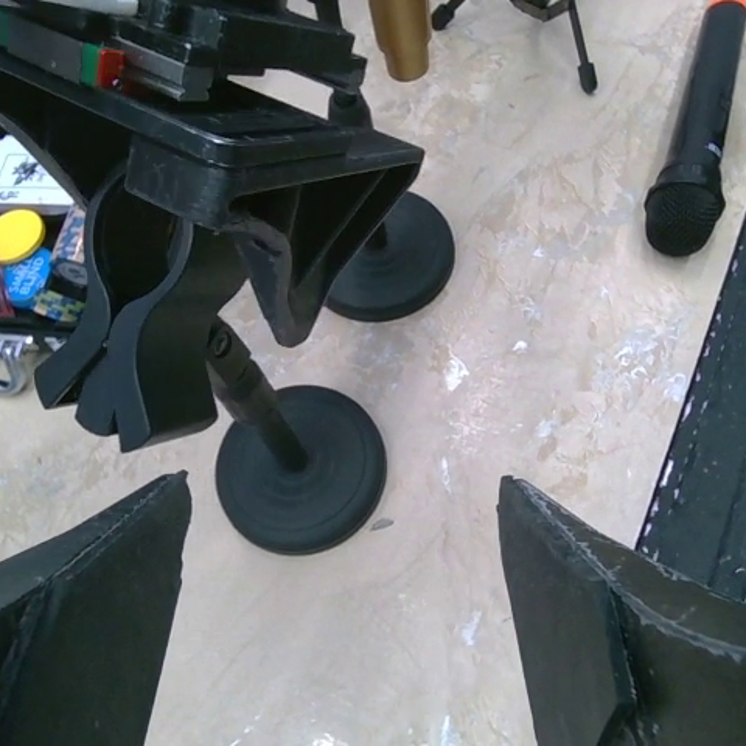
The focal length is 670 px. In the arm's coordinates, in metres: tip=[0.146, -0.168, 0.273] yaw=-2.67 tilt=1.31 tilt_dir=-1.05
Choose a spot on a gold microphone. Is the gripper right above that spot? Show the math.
Gold microphone: pixel (403, 47)
Spot straight below the gripper: (428, 624)
Error right in the image ~ 0.006 m, ignoring height (the point only appears left of the landing spot because of the viewpoint)
Error up in the image ~ 0.279 m
Image right, in the arm's axes = (cos(yaw), sin(yaw)) = (cos(-2.67), sin(-2.67)) = (-0.891, -0.454)
Image up, in the arm's axes = (-sin(yaw), cos(yaw)) = (0.454, -0.891)
Move = error right * image right + error up * image up = 0.006 * (-0.891, -0.454) + 0.279 * (0.454, -0.891) = (0.121, -0.251) m
New position = tip + move = (0.146, -0.168) + (0.121, -0.251) = (0.267, -0.419) m
Distance to move = sqrt(0.121**2 + (-0.251)**2) = 0.279 m
Lined up (within 0.02 m)? 0.279 >= 0.02, so no
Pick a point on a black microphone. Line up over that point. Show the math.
Black microphone: pixel (686, 201)
Spot straight below the gripper: (428, 624)
Error right in the image ~ 0.179 m
Error up in the image ~ 0.251 m
Image right, in the arm's axes = (cos(yaw), sin(yaw)) = (cos(-2.67), sin(-2.67)) = (-0.891, -0.454)
Image up, in the arm's axes = (-sin(yaw), cos(yaw)) = (0.454, -0.891)
Move = error right * image right + error up * image up = 0.179 * (-0.891, -0.454) + 0.251 * (0.454, -0.891) = (-0.046, -0.305) m
New position = tip + move = (0.146, -0.168) + (-0.046, -0.305) = (0.100, -0.473) m
Distance to move = sqrt((-0.046)**2 + (-0.305)**2) = 0.308 m
Lined up before the move (within 0.02 m)? 0.308 >= 0.02, so no
